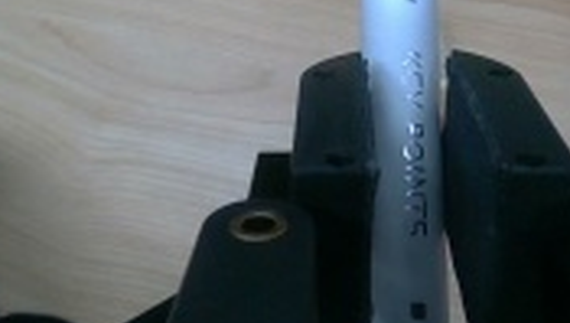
shallower of the point at x=157, y=288 and the point at x=408, y=86: The point at x=408, y=86
shallower of the point at x=516, y=282 and the point at x=535, y=4: The point at x=516, y=282
shallower of the point at x=565, y=230 and the point at x=53, y=295: The point at x=565, y=230
the point at x=529, y=305 depth value: 0.076 meters
Euclidean the point at x=408, y=86–the point at x=53, y=295: 0.165 meters
